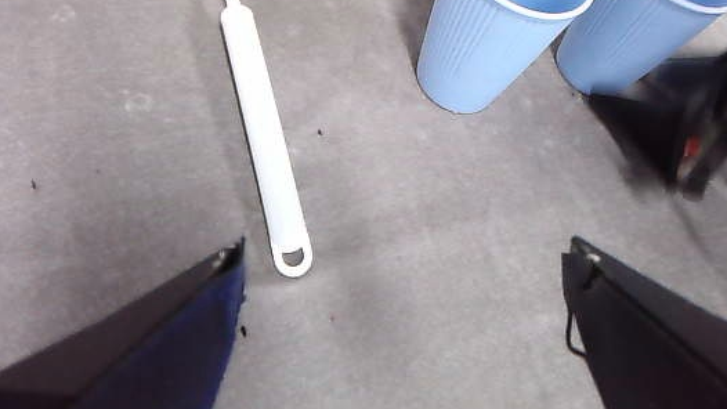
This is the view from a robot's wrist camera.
Sideways and up-down adjustment to point the claw at the cup in cm?

Jog 14 centimetres to the right and 1 centimetre up.

Gripper needs to go left or right to reach the brush?

Left!

Along the approach axis only, how far from the fingertips to the brush in cm?

Close to 22 centimetres.

Estimate how much forward motion is left before the fingertips draw even with the cup. Answer in cm.

26 centimetres ahead.

